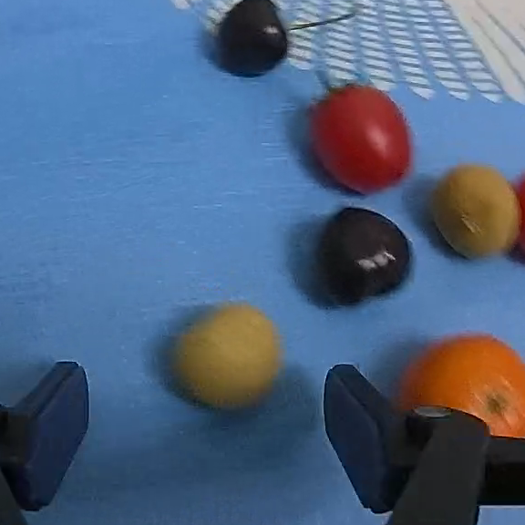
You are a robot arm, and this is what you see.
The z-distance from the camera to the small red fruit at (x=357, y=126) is 19.8 centimeters.
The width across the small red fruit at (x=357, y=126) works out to 3.0 centimeters.
